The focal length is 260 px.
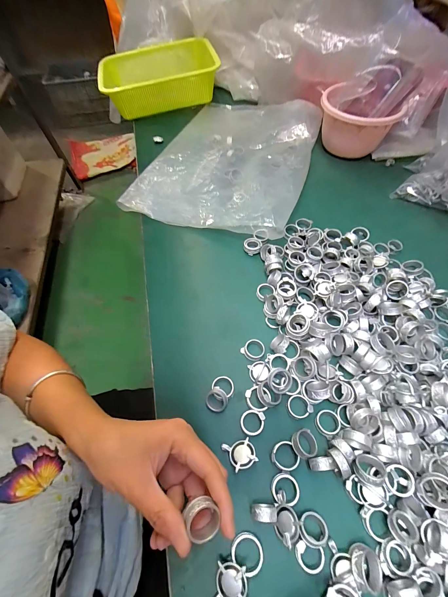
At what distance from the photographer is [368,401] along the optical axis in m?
0.278

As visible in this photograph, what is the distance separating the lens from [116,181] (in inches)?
65.71

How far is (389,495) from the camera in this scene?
0.804 ft

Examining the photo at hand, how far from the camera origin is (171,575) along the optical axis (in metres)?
0.226

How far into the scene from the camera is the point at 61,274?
4.652 feet

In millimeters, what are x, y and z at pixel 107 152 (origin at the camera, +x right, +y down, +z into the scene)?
(-797, -1006, 1788)

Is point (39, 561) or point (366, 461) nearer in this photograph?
point (39, 561)

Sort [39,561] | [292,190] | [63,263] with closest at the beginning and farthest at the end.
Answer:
[39,561] < [292,190] < [63,263]

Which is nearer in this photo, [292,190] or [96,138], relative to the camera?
[292,190]

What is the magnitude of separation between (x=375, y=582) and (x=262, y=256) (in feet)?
1.162

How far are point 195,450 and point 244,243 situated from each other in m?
0.296

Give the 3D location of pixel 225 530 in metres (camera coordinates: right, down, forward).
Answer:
(0.001, 0.156, 0.175)

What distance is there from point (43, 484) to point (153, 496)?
81 mm

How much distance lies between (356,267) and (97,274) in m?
1.319

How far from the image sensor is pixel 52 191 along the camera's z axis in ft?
4.424

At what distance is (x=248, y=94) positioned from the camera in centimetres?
60.3

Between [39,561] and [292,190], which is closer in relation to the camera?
[39,561]

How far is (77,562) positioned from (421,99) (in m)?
0.852

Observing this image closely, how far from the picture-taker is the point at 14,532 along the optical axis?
163mm

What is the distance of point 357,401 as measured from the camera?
11.04 inches

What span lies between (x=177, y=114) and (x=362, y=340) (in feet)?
2.024

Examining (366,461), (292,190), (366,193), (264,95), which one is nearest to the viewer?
(366,461)

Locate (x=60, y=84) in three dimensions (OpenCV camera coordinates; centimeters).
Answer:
(-121.8, -159.1, 194.0)
